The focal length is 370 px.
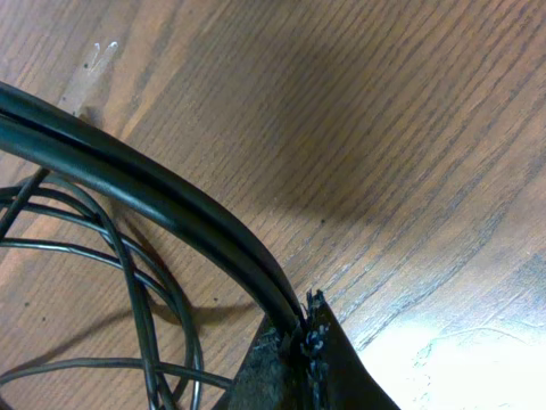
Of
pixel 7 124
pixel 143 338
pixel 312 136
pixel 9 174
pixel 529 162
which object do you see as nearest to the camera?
pixel 7 124

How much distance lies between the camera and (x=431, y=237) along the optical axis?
0.155 m

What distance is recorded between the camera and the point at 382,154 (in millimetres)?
161

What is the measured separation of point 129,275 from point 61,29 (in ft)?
0.503

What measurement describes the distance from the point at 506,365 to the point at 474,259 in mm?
45

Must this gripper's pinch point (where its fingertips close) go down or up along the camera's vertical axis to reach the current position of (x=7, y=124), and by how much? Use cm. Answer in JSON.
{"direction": "up", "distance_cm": 4.8}

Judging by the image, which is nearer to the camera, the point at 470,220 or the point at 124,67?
the point at 470,220

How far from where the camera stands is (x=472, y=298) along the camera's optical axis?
150 mm

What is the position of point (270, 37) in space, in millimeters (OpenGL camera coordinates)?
(-1, 82, -179)

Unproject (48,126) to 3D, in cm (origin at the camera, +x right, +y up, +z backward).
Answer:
(-4.0, 1.4, -6.6)

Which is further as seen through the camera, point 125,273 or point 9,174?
point 9,174

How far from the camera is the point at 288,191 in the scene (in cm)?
17.7

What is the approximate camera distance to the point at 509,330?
5.71 inches

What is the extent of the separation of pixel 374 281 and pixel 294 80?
10.1 centimetres

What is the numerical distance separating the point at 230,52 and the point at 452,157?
0.385 feet

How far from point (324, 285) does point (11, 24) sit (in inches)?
9.97

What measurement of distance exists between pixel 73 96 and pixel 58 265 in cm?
10.3

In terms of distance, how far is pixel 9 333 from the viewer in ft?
0.805

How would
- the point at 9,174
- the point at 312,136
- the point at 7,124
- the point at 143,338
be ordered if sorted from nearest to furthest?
the point at 7,124 < the point at 312,136 < the point at 143,338 < the point at 9,174

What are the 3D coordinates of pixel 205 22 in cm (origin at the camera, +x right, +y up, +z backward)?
(-3.5, 9.4, -19.1)

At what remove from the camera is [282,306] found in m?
0.081

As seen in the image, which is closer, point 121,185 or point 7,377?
point 121,185

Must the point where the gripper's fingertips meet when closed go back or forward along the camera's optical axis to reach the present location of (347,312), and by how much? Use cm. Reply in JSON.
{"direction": "forward", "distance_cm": 7.3}

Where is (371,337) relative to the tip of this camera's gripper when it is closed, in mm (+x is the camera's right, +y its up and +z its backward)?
(41, -25, -70)

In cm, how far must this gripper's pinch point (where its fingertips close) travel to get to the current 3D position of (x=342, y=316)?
8.1

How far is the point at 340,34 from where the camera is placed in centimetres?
16.6

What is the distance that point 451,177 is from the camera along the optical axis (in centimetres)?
15.2
